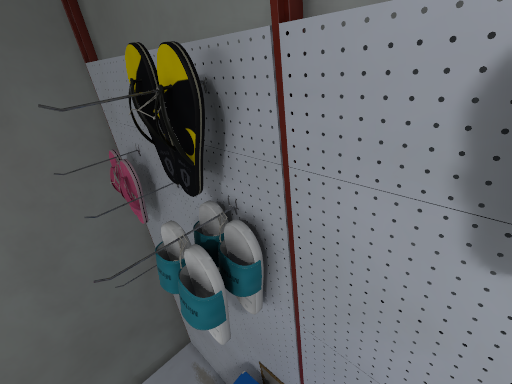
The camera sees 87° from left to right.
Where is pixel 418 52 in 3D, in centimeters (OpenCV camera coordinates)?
(15.3, -13.1, 25.4)

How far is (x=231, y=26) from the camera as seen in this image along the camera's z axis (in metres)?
0.462

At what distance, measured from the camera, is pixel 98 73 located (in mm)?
895

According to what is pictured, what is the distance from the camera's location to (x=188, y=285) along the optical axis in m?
0.562

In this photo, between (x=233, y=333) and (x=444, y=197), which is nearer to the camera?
(x=444, y=197)

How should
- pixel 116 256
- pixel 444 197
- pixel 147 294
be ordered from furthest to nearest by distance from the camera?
pixel 147 294 → pixel 116 256 → pixel 444 197

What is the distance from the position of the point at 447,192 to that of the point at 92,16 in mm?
1069

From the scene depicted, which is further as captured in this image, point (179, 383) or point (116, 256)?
point (179, 383)

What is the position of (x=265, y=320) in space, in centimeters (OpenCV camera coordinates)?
(2.6, 35.8, 75.3)

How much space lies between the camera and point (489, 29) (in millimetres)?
215

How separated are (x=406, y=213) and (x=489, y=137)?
0.117 metres

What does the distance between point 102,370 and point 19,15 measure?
156.7 centimetres

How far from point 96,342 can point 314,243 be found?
1.387 meters

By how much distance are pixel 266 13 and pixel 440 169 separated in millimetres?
324

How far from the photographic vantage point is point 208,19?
495 mm

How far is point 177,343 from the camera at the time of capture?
1.707m

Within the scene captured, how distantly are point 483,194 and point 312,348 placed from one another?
522 millimetres

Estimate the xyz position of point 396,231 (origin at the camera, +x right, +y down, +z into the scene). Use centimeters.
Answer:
(18.1, 5.1, 34.7)

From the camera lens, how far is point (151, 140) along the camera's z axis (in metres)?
0.541

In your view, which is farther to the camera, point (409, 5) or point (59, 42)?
point (59, 42)

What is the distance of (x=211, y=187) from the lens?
65.8cm

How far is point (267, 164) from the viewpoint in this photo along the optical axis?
474mm

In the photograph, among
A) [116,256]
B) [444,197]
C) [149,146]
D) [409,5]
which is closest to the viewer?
[409,5]
